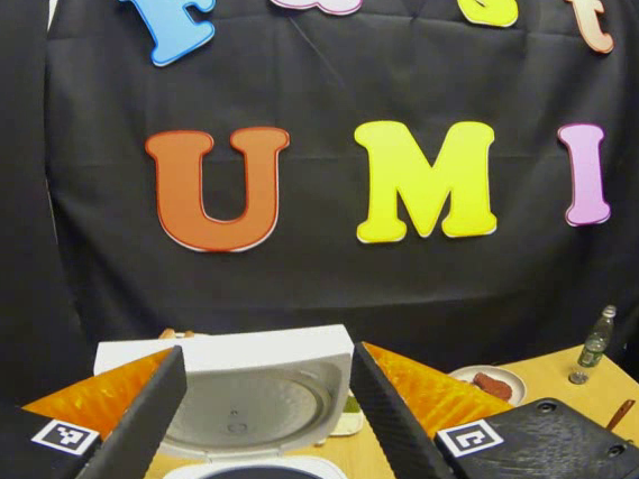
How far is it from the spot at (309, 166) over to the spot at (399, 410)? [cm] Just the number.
68.3

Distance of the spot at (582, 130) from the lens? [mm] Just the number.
709

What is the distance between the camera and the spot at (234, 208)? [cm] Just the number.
74.7

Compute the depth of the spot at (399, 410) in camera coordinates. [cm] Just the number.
10.2

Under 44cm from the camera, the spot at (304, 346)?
yes

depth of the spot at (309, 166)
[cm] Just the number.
74.1

